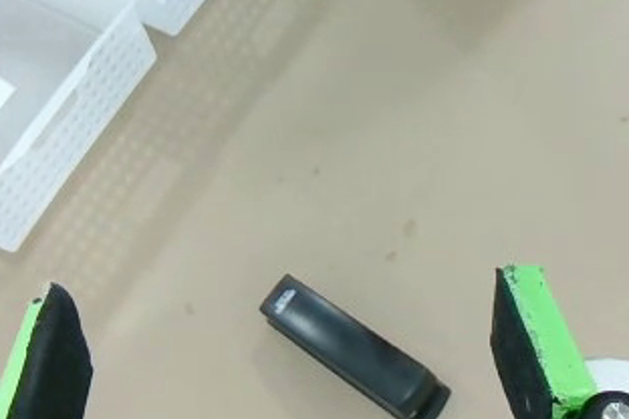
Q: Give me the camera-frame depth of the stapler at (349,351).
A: Approx. 39.0 cm.
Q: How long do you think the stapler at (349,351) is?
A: Approx. 11.9 cm.
